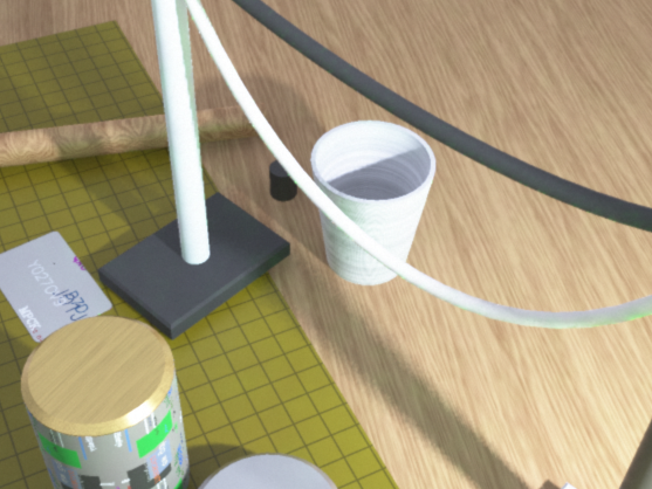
<question>Say the depth of the can at (109, 424). (Unit: cm) Tell me briefly.</question>
<answer>47.2cm.</answer>
<question>Need depth of the cup at (371, 176) from the camera. (Unit: cm) Tell me briefly.</question>
<answer>Depth: 69.1cm.</answer>
<question>how far away is the surface at (331, 267) from the camera in this shot
(Unit: cm) Tell me briefly.</question>
<answer>Approximately 69.1cm.</answer>
